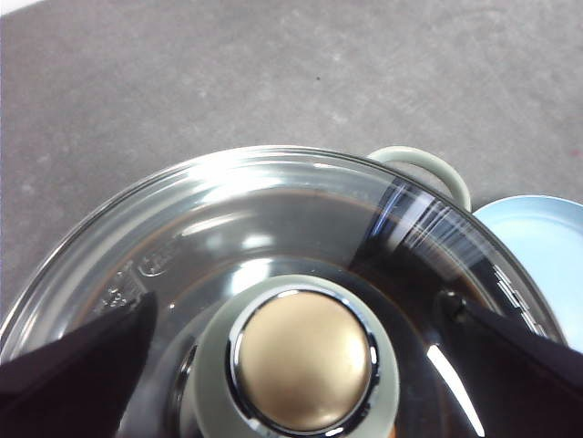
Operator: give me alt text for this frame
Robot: Close-up from above of a glass pot lid with a round knob on a grey surface.
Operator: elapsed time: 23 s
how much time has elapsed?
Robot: 23 s
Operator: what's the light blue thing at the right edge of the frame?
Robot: a light blue plate or shallow dish
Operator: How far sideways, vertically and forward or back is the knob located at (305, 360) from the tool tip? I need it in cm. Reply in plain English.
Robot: Should be 0.2 centimeters to the right, 1.1 centimeters down and 1.4 centimeters back.
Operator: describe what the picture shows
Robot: A wrist camera looks down at a clear glass lid with a pale green and tan knob, with a pale loop handle and a light blue dish behind it on a grey surface and dark gripper fingers on both sides.
